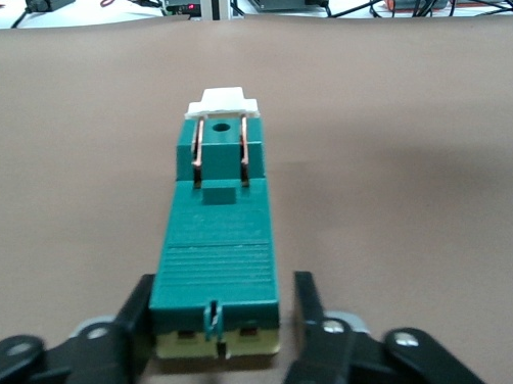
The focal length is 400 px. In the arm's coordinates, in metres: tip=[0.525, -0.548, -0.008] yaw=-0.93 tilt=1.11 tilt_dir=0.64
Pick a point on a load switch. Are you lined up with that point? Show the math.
Load switch: pixel (219, 232)
Spot straight below the gripper: (228, 292)
Offset right in the picture ≈ -0.002 m
Offset up in the picture ≈ 0.005 m
Picture right, in the arm's axes = (cos(yaw), sin(yaw)) = (cos(-0.93), sin(-0.93)) = (0.598, -0.802)
Picture up, in the arm's axes = (-sin(yaw), cos(yaw)) = (0.802, 0.598)
Move = offset right * picture right + offset up * picture up = -0.002 * (0.598, -0.802) + 0.005 * (0.802, 0.598) = (0.003, 0.005) m
Target = tip + move = (0.525, -0.548) + (0.003, 0.005) = (0.528, -0.543) m
Length of the move = sqrt(0.003^2 + 0.005^2) = 0.006 m
Lined up (within 0.02 m)? 0.006 < 0.02, so yes
